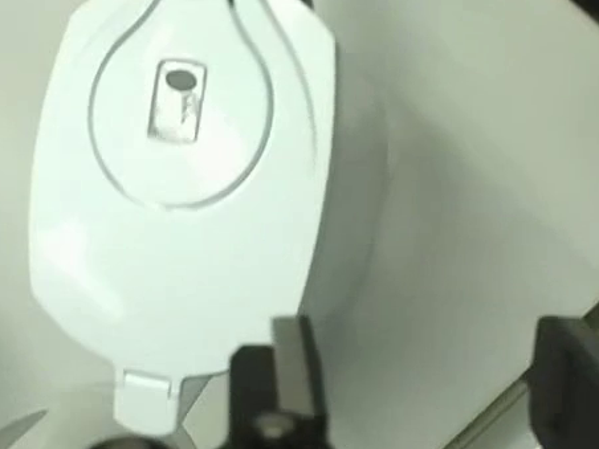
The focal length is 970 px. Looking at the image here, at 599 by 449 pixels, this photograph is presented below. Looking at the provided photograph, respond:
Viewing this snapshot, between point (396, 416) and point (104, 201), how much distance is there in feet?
1.086

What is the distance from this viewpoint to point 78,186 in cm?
45.0

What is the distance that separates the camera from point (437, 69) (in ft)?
2.267

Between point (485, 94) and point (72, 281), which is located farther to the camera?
point (485, 94)

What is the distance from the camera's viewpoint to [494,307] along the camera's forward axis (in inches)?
26.85

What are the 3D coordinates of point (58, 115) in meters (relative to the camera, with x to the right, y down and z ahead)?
(-0.111, -0.050, 0.445)

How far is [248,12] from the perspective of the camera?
43.3 cm

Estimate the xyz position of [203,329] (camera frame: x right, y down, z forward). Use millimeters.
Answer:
(-45, 49, 453)

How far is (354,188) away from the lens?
1.717ft

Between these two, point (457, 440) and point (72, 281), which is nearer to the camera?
point (72, 281)

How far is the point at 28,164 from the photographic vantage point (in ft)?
2.495

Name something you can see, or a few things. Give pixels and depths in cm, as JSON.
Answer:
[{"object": "white filter pitcher", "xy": [183, 237], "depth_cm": 44.5}]

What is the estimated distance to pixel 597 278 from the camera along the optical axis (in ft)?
2.194

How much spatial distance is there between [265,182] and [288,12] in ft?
0.247

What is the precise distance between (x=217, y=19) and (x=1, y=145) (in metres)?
0.388

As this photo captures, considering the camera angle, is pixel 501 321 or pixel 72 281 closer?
pixel 72 281

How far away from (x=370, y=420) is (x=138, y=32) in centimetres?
36.9

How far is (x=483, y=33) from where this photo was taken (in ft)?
2.245
